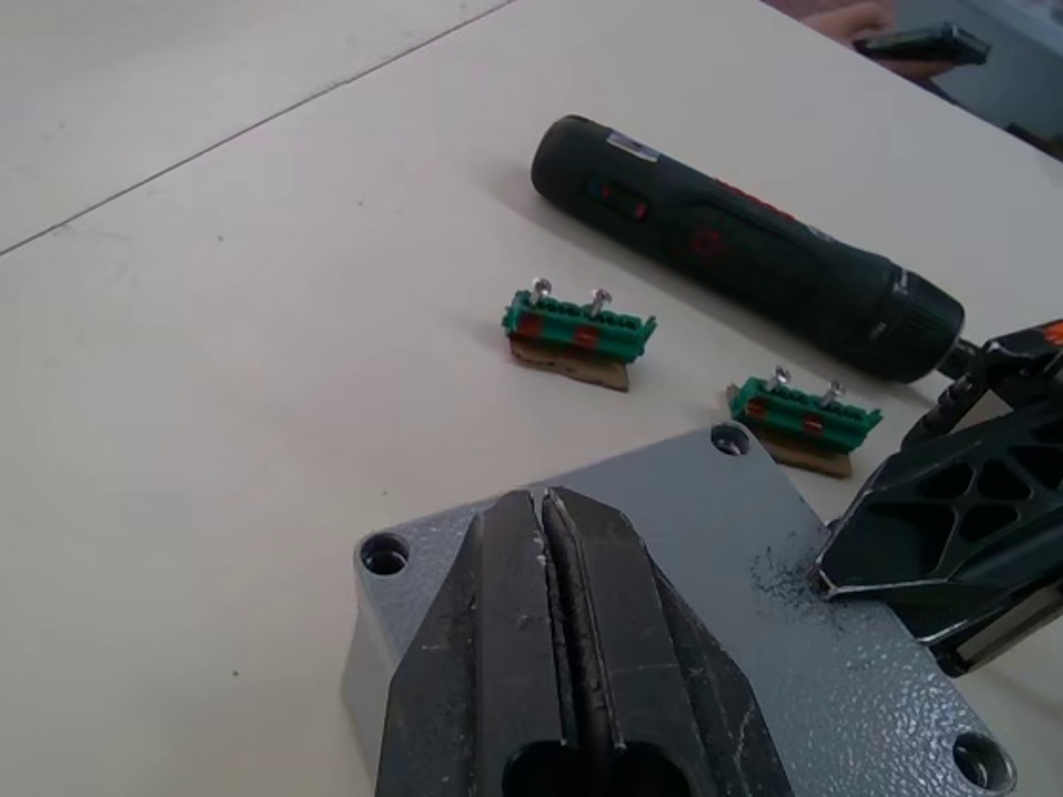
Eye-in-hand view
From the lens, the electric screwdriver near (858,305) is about 26.7 cm away.
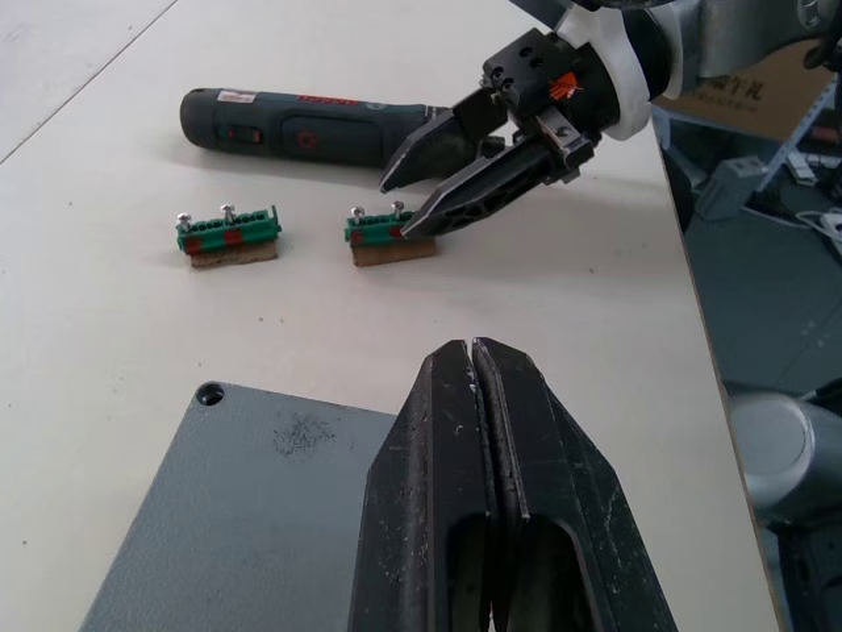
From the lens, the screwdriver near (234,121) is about 28.2 cm away.
